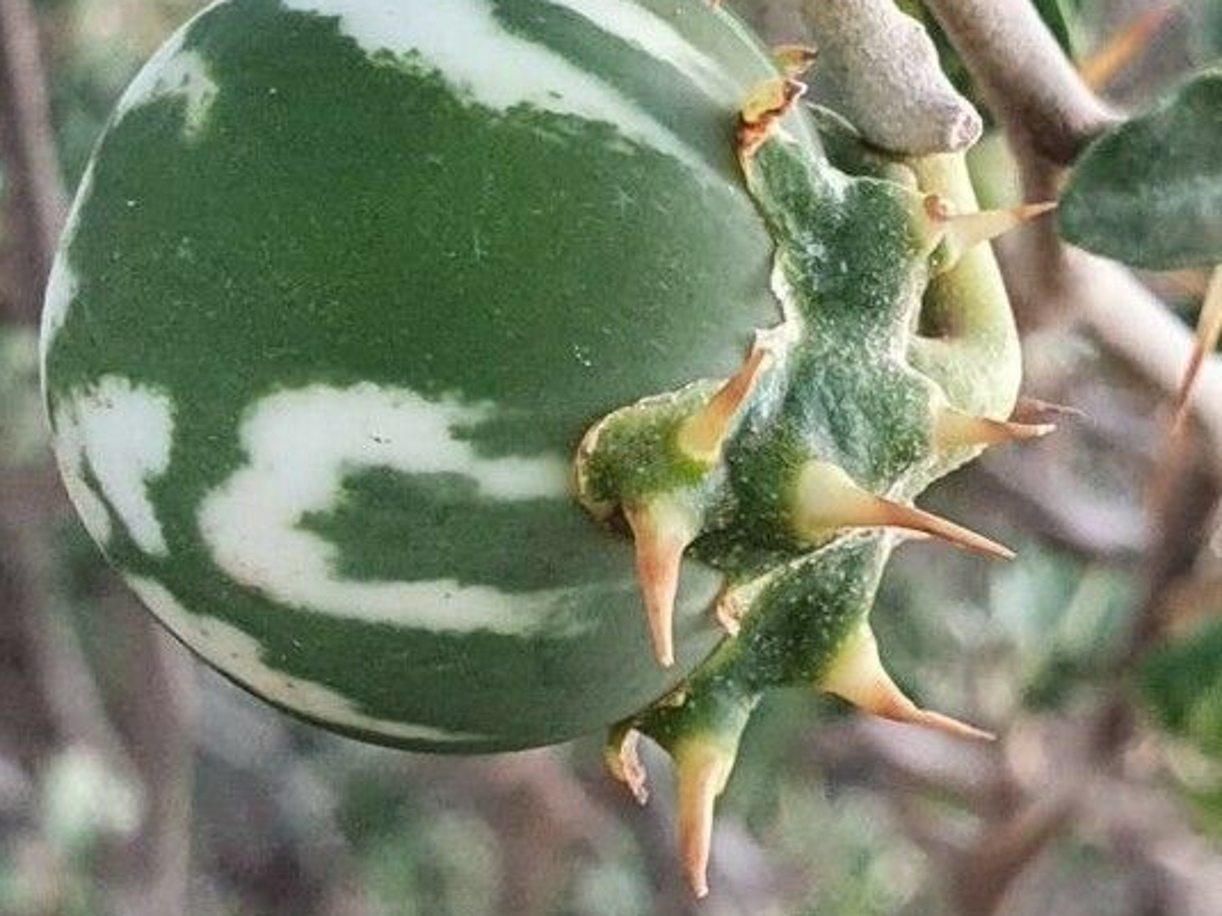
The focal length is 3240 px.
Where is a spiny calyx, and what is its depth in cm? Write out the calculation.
Position in the image: (809, 451)
Opposite edges: (686, 869), (905, 170)
Apparent span = √((905 - 686)² + (869 - 170)²) = 733 px
Actual span ≈ 2.7 cm
Depth = focal length · actual span / apparent span = 3240 · 2.7 / 733 = 11.9 cm
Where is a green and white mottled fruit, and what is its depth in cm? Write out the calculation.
Position in the image: (517, 352)
Opposite edges: (71, 215), (1003, 551)
Apparent span = √((1003 - 71)² + (551 - 215)²) = 991 px
Actual span ≈ 3.6 cm
Depth = focal length · actual span / apparent span = 3240 · 3.6 / 991 = 11.8 cm
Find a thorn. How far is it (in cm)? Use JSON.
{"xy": [873, 512], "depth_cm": 11.3}
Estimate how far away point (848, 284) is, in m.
0.119
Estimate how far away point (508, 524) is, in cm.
11.6
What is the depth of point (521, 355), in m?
0.115
